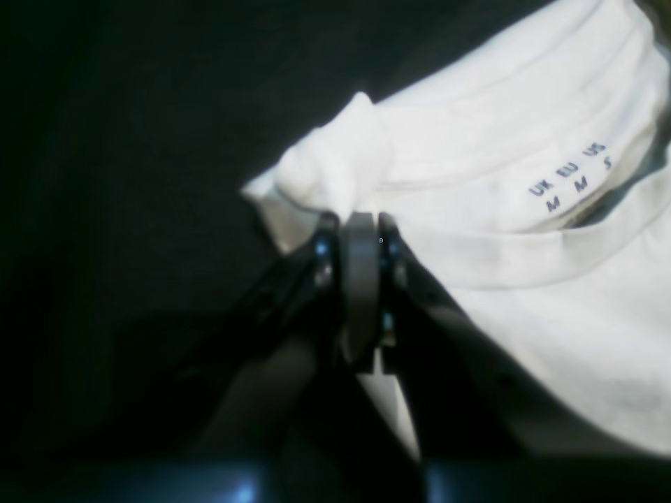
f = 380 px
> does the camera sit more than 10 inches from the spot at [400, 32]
no
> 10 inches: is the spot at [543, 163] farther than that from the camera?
no
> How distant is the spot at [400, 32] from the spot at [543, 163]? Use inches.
about 2.9 inches
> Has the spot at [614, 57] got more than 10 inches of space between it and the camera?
no
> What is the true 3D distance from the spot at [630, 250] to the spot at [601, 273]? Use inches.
about 0.7 inches
